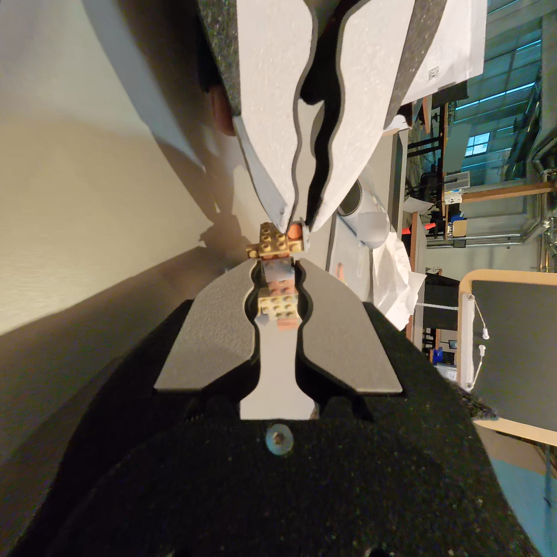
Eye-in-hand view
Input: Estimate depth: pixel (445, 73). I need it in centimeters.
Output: 28.0
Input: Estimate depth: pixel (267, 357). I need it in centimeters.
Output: 20.4
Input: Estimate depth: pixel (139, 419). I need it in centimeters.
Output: 5.6
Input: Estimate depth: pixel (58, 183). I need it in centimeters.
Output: 9.4
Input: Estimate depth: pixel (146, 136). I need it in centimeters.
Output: 12.0
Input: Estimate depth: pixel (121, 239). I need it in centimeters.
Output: 11.2
